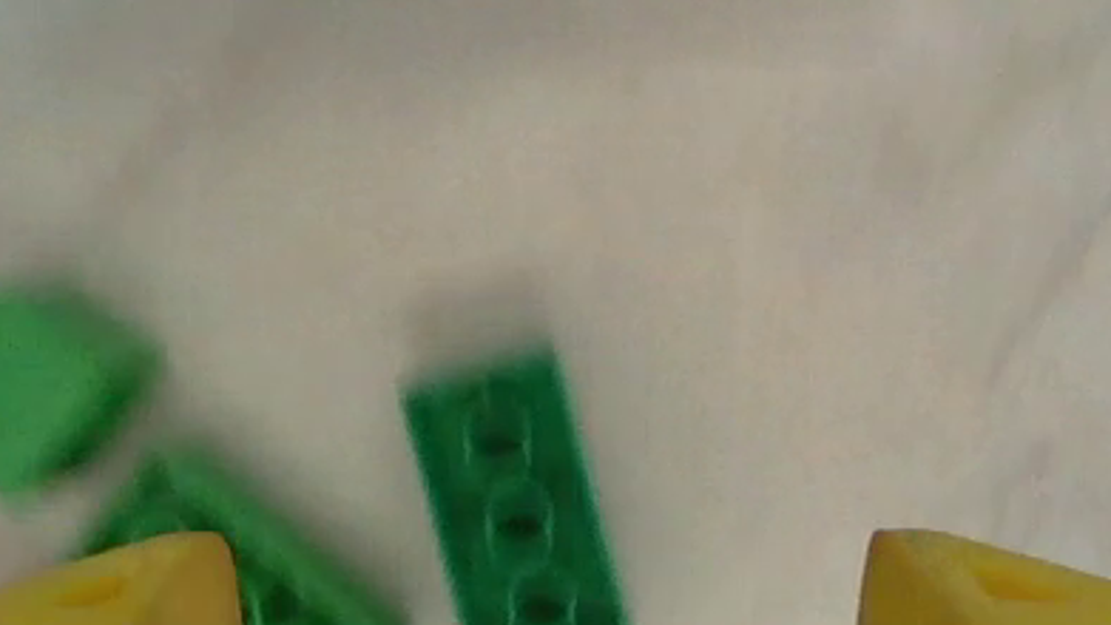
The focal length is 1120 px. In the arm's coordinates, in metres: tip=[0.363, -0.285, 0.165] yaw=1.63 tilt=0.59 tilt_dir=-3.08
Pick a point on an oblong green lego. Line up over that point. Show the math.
Oblong green lego: pixel (518, 529)
Going straight down, the gripper lands at: (546, 445)
Error right in the image ≈ -0.006 m
Error up in the image ≈ -0.016 m
Image right, in the arm's axes = (cos(yaw), sin(yaw)) = (cos(1.63), sin(1.63)) = (-0.059, 0.998)
Image up, in the arm's axes = (-sin(yaw), cos(yaw)) = (-0.998, -0.059)
Move = error right * image right + error up * image up = -0.006 * (-0.059, 0.998) + (-0.016) * (-0.998, -0.059) = (0.016, -0.005) m
New position = tip + move = (0.363, -0.285) + (0.016, -0.005) = (0.379, -0.290) m
Distance to move = sqrt(0.016^2 + (-0.005)^2) = 0.017 m
Lined up to begin with (within 0.02 m)? 0.017 < 0.02, so yes
